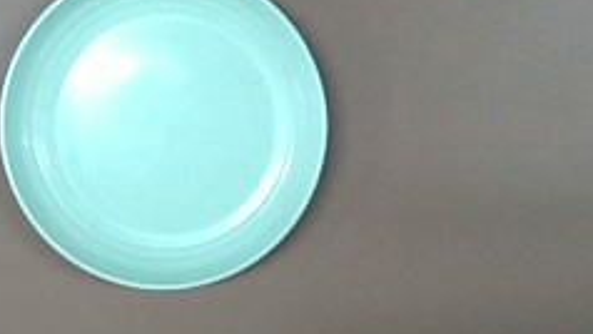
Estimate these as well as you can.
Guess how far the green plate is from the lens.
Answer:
0.608 m
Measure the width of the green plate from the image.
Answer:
0.201 m
